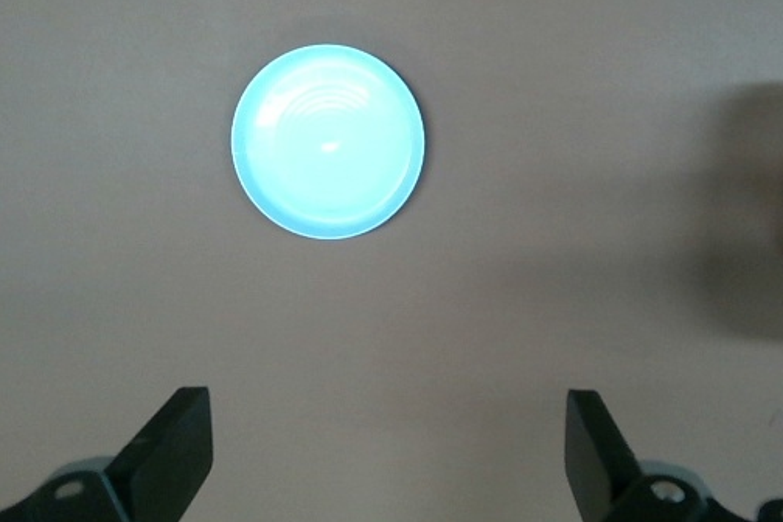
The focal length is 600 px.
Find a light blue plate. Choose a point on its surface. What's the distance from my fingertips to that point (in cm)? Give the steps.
Where the fingertips would meet: pixel (388, 423), depth ≈ 16.4 cm
Light blue plate: pixel (325, 128), depth ≈ 58.6 cm
Forward = object depth - fingertip depth = 58.6 - 16.4 = 42.2 cm
Right of the fingertips ≈ -8.7 cm
Down from the fingertips ≈ -12.8 cm
Straight-line distance = √(forward² + right² + down²) = √(42.2² + (-8.7)² + (-12.8)²) = 44.9 cm
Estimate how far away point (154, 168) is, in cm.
60.2
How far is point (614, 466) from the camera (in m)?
0.12
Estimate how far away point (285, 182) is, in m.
0.59
